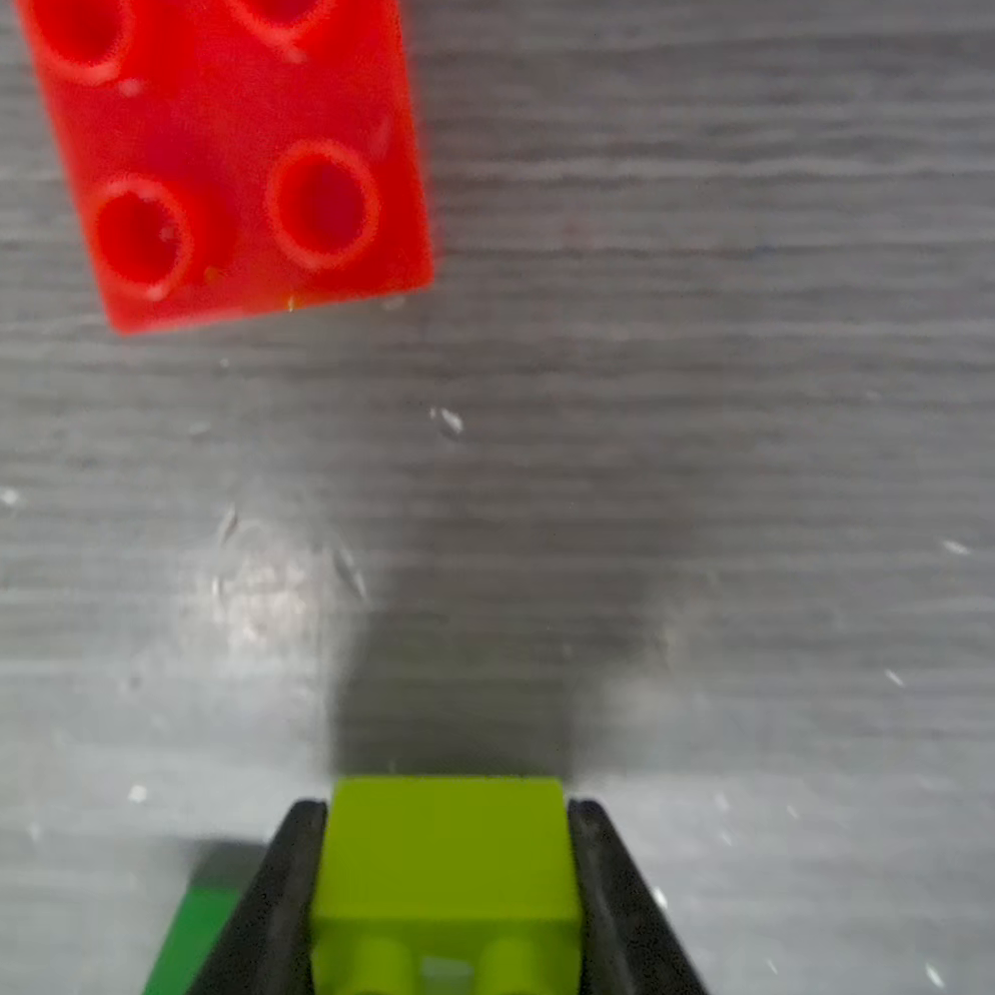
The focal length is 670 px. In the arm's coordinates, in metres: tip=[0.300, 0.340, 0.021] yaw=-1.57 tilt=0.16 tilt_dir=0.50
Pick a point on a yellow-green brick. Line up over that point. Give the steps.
Yellow-green brick: pixel (446, 866)
Spot straight below the gripper: (470, 835)
Error right in the image ~ -0.002 m
Error up in the image ~ 0.010 m (as if seen from straight overhead; perspective puts the point's pixel below the landing spot)
Image right, in the arm's axes = (cos(yaw), sin(yaw)) = (cos(-1.57), sin(-1.57)) = (0.001, -1.000)
Image up, in the arm's axes = (-sin(yaw), cos(yaw)) = (1.000, 0.001)
Move = error right * image right + error up * image up = -0.002 * (0.001, -1.000) + 0.010 * (1.000, 0.001) = (0.010, 0.002) m
Goal = tip + move = (0.300, 0.340) + (0.010, 0.002) = (0.310, 0.342) m
Length of the move = sqrt(0.010**2 + 0.002**2) = 0.010 m
Already lined up (within 0.02 m)? 0.010 < 0.02, so yes
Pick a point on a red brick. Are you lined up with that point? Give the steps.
Red brick: pixel (219, 88)
Spot straight below the gripper: (470, 835)
Error right in the image ~ -0.022 m
Error up in the image ~ 0.088 m
Image right, in the arm's axes = (cos(yaw), sin(yaw)) = (cos(-1.57), sin(-1.57)) = (0.001, -1.000)
Image up, in the arm's axes = (-sin(yaw), cos(yaw)) = (1.000, 0.001)
Move = error right * image right + error up * image up = -0.022 * (0.001, -1.000) + 0.088 * (1.000, 0.001) = (0.088, 0.022) m
Goal = tip + move = (0.300, 0.340) + (0.088, 0.022) = (0.388, 0.362) m
Length of the move = sqrt(0.088**2 + 0.022**2) = 0.091 m
Lined up (within 0.02 m)? 0.091 >= 0.02, so no
